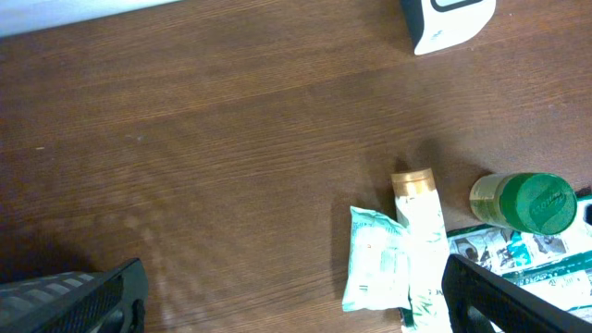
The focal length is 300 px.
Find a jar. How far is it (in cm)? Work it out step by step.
Location: (524, 203)
Endpoints: (523, 173), (523, 231)
Size in the image = 231 − 173 = 58 px
Actual size ≈ 6.2 cm
Depth = focal length × actual size / size in the image = 300 × 6.2 / 58 = 32.1 cm
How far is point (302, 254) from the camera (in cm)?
38.9
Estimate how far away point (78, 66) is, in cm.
39.7
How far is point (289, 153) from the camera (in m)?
0.397
